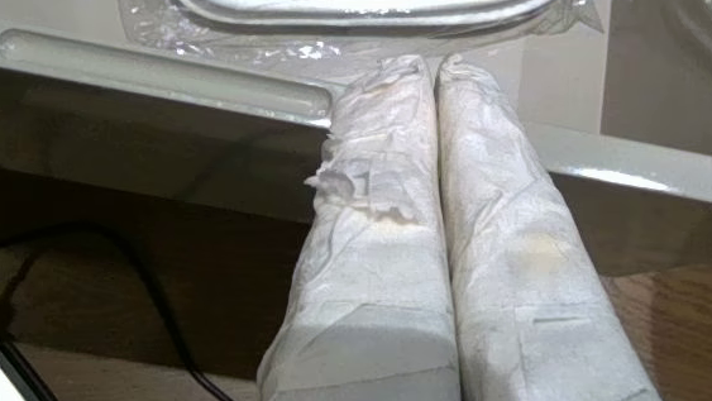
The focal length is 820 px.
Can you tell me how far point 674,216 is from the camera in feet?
1.140

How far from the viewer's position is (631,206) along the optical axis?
0.338 metres

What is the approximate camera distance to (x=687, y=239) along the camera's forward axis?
37.6cm

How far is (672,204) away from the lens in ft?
1.086

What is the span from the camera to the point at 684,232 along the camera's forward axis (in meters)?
0.367

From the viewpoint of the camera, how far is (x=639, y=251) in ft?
1.339
